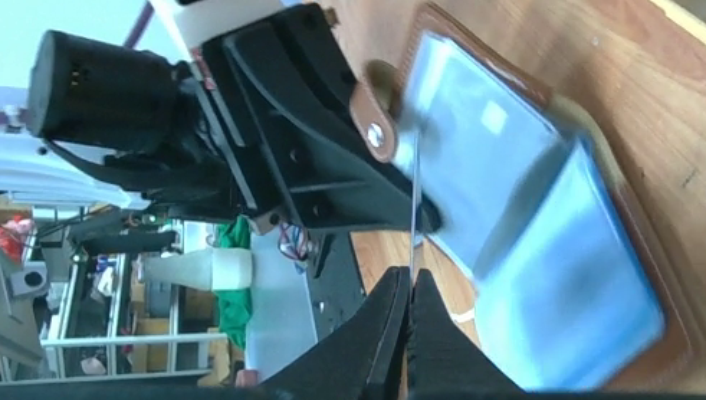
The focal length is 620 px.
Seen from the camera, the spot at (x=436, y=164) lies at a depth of 9.5 inches.
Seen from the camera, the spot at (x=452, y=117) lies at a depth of 8.8 inches.
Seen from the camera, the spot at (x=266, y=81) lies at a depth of 11.0 inches.
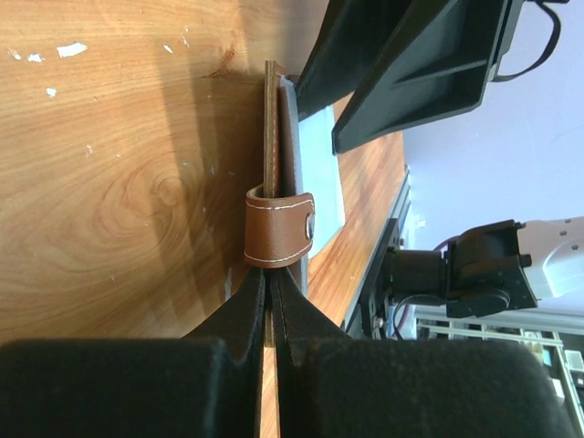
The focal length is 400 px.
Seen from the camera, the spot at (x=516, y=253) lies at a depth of 15.2 inches.
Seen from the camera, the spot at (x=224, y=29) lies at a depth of 6.3 inches.
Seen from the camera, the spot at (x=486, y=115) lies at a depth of 25.4 inches.
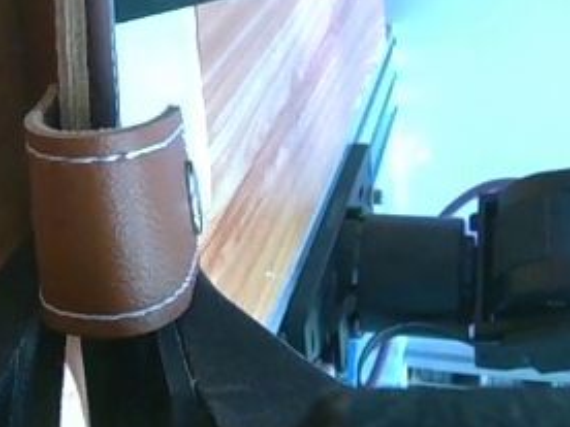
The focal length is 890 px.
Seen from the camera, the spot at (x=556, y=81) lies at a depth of 29.4 inches.
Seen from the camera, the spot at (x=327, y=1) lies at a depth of 18.4 inches.
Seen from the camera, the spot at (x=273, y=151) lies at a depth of 14.4 inches.
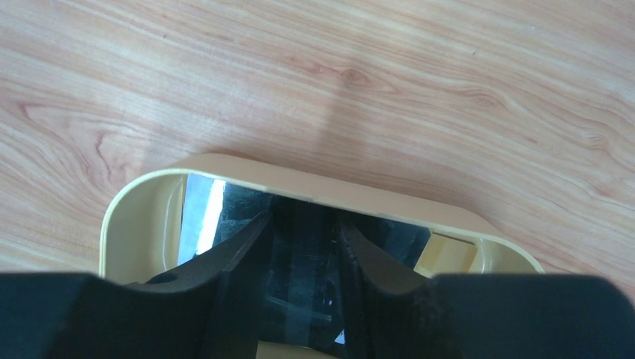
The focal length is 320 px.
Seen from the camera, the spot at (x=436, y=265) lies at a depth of 6.6 inches.
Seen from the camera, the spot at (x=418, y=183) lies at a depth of 6.5 inches.
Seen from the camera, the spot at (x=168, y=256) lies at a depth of 6.7 inches.
